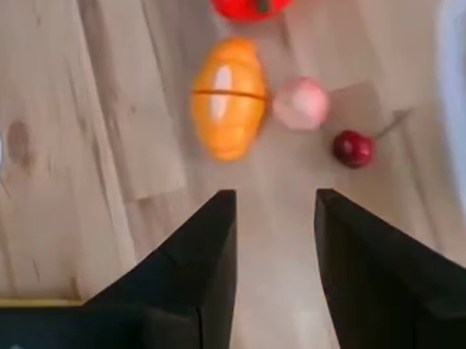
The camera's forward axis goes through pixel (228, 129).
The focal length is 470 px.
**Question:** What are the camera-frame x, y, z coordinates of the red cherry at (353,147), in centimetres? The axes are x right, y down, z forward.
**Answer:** (6.4, 1.1, 25.6)

